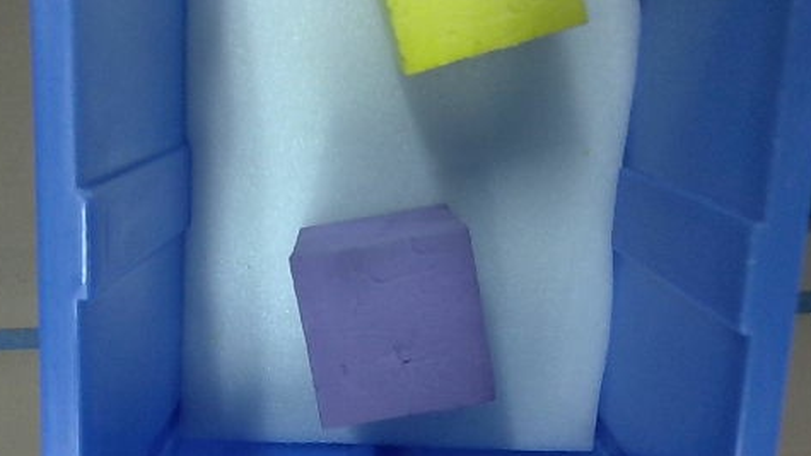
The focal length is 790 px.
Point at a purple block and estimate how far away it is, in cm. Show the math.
Location: (388, 301)
Edges: (304, 330), (478, 301)
Apparent size = √((478 - 304)² + (330 - 301)²) = 176 px
True size ≈ 5.7 cm
Depth = focal length × true size / apparent size = 790 × 5.7 / 176 = 25.6 cm
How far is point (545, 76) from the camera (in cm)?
29.8
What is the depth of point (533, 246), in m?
0.309
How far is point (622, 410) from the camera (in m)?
0.300
